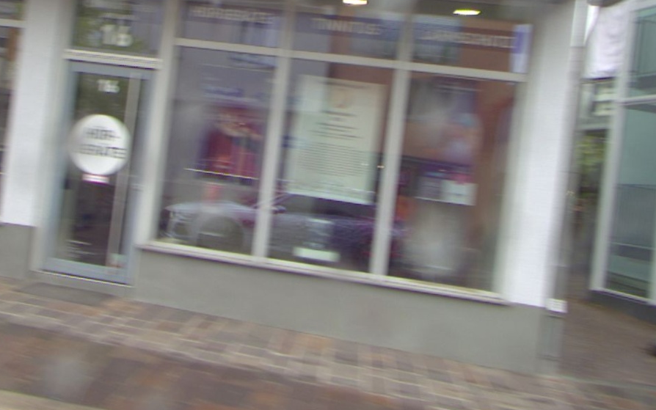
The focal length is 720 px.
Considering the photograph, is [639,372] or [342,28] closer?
[342,28]

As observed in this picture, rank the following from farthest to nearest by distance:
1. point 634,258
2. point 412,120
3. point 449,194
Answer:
point 634,258 → point 412,120 → point 449,194

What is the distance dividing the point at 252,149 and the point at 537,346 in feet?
10.7

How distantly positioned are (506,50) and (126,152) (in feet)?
12.5

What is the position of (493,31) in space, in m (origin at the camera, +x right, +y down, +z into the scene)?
(1.54, -1.59, 7.05)

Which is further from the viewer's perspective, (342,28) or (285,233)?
(285,233)

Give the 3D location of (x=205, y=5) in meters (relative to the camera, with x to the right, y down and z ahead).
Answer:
(-1.42, -2.22, 8.17)

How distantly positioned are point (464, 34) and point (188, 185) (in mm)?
5302

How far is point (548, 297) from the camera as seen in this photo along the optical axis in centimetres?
694

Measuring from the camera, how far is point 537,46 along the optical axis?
699 cm

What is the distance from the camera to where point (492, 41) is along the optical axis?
6.99 metres

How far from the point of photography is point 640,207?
1425 cm

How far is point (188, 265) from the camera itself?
708 cm

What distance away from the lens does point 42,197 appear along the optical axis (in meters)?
7.22

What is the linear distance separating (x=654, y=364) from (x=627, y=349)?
734mm

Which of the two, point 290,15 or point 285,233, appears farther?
point 285,233

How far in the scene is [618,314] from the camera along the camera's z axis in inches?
460

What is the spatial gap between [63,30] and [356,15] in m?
3.20

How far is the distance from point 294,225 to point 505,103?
4.19 m

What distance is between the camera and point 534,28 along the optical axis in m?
7.00

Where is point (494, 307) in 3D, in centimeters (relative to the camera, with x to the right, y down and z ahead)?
(150, 90, 697)

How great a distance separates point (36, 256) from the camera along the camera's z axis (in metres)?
7.21

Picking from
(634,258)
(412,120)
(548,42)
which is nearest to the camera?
(548,42)
